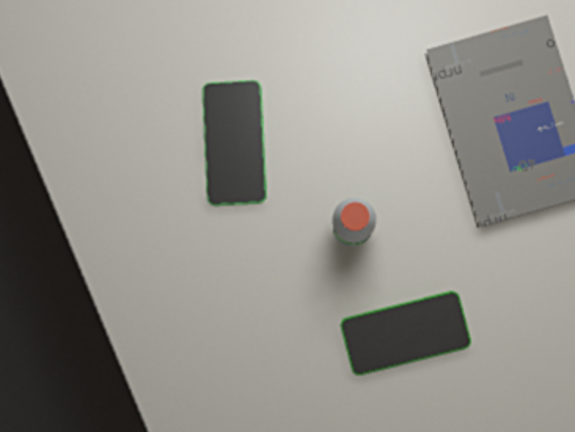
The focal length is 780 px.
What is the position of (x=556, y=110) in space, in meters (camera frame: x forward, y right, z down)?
(0.930, 0.322, -0.125)

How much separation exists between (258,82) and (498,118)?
29.3cm

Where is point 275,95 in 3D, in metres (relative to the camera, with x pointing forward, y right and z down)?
(0.969, -0.014, -0.148)

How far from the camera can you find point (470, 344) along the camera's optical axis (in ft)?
3.010

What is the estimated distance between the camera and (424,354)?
0.918m

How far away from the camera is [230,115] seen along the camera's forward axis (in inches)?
37.84

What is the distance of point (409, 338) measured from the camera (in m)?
0.921

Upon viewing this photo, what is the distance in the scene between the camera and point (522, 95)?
3.066 ft

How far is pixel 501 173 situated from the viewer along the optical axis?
92.6 cm

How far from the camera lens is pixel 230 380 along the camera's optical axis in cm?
93.6

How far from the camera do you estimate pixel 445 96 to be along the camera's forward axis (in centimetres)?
94.0

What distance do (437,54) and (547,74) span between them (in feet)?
0.438
